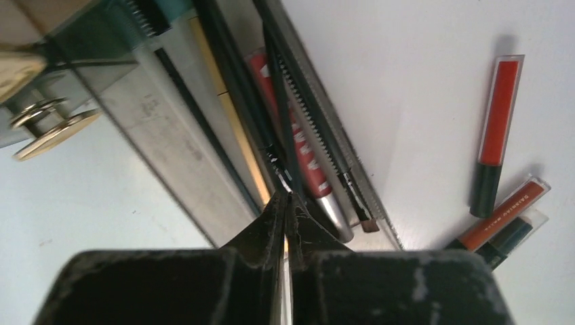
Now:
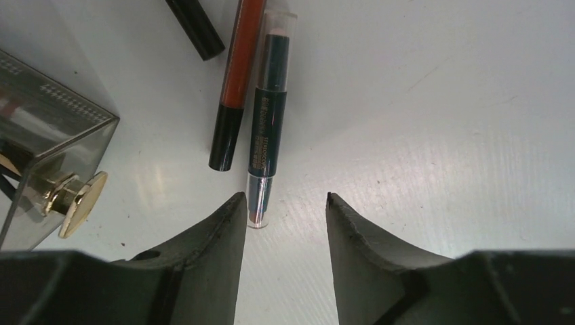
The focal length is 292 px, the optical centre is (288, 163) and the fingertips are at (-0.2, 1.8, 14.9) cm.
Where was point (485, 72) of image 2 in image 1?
out of view
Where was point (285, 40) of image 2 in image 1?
[529, 228]
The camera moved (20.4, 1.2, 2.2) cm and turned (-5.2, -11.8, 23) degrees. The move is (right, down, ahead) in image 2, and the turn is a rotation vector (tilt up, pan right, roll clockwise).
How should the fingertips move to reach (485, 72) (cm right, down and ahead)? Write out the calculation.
Match in image 1: out of view, so can't triangulate
Depth: about 15.4 cm
Right of the camera = (x - centre x) * depth / focal length = (485 - 288) * 15.4 / 292 = 10.4 cm
Down from the camera = (y - centre y) * depth / focal length = (72 - 163) * 15.4 / 292 = -4.8 cm
From the fingertips = (right, down, depth) - fingertips = (10.4, -4.8, 15.4) - (-0.2, 1.8, 14.9) = (10.6, -6.6, 0.5) cm
Would the fingertips close on that exact spot? no
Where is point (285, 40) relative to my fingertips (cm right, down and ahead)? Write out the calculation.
Match in image 1: (529, 228)
Lens distortion: small
With the camera's turn undone = (529, 228) rotated by (5.2, 11.8, -23) degrees = (654, 77)
Parallax in x = 654 - 285 = 369 px
Pixels from centre = 654 - 288 = 366 px
Depth = (focal length * move right - pixels from centre * move ahead) / parallax = (292 * 20.4 - 366 * 2.2) / 369 = (5956.8 - 805.2) / 369 = 5151.6 / 369 = 14.0 cm
Right of the camera = (x - centre x) * depth / focal length = (285 - 288) * 14.0 / 292 = -0.1 cm
Down from the camera = (y - centre y) * depth / focal length = (40 - 163) * 14.0 / 292 = -5.9 cm
From the fingertips = (right, down, depth) - fingertips = (-0.1, -5.9, 14.0) - (-0.2, 1.8, 14.9) = (0.1, -7.7, -0.9) cm
Would the fingertips close on that exact spot? no
